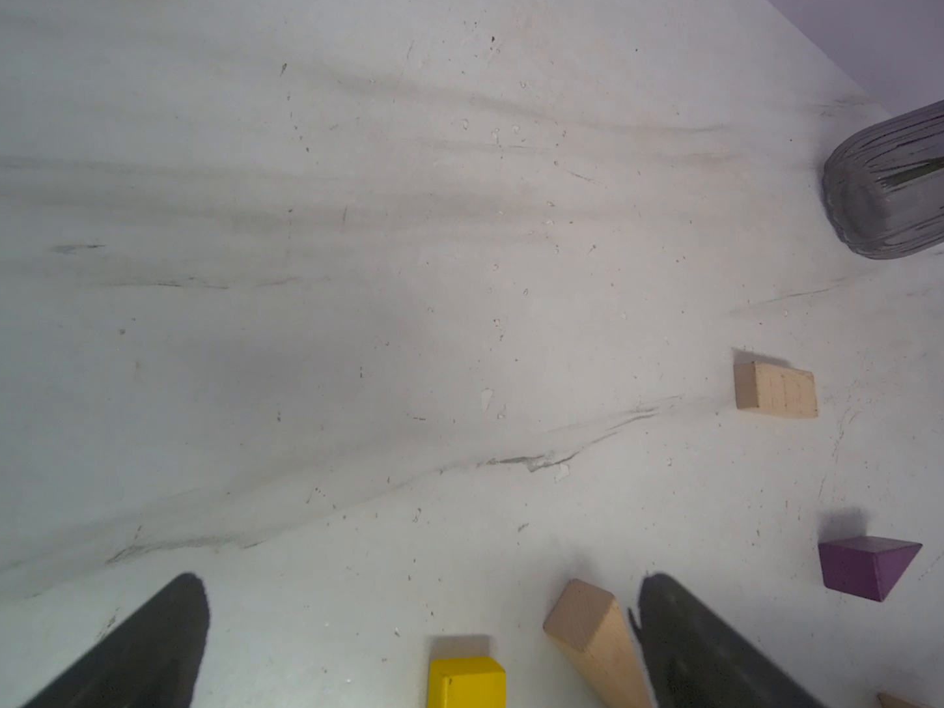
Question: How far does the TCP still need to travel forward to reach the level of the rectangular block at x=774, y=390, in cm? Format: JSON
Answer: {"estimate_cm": 17.2}

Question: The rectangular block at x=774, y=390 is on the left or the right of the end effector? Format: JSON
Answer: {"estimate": "right"}

